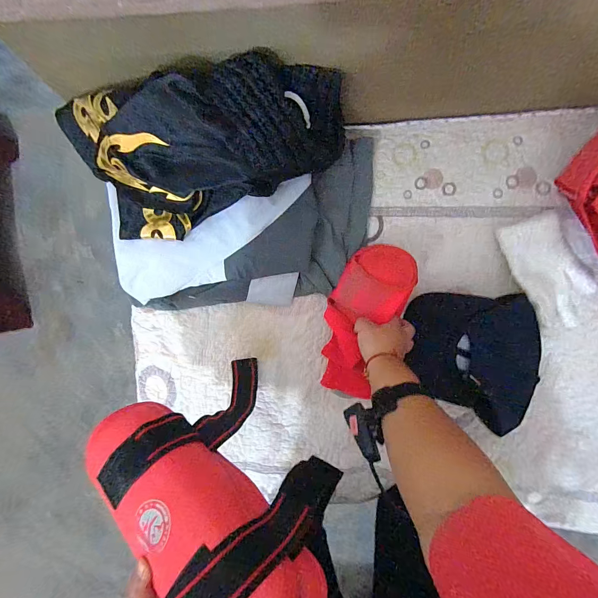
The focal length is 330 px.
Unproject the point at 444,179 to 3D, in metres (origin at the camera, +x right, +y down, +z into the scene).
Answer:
(0.249, -0.206, 0.566)

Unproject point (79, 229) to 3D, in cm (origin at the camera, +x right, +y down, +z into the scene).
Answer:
(-78.1, -24.7, 115.2)

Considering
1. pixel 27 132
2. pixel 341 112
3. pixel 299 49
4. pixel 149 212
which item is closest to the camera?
pixel 299 49

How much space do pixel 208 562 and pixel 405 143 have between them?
0.65 meters

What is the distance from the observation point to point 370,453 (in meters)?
0.41

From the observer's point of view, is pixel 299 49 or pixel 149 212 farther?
pixel 149 212

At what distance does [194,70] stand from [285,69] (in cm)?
11.8

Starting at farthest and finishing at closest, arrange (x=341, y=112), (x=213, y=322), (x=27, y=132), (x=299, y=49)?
(x=27, y=132) > (x=213, y=322) > (x=341, y=112) > (x=299, y=49)

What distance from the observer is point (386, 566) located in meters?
0.56

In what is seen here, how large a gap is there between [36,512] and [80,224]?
1.22m

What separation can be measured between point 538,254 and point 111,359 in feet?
4.18

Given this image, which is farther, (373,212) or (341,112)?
(373,212)

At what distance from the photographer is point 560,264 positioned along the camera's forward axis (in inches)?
21.16

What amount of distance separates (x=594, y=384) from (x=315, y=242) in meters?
0.54

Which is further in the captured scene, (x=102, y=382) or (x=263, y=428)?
(x=102, y=382)

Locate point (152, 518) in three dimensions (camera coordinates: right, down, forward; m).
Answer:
(-0.155, 0.231, 0.344)

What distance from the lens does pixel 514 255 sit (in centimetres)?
53.8

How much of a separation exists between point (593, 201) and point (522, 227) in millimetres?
97

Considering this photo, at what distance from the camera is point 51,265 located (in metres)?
1.18

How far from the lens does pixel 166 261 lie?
54.4 centimetres

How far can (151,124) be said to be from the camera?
403 mm

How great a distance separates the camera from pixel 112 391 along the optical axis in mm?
1188

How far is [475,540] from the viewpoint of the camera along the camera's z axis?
26.8 cm
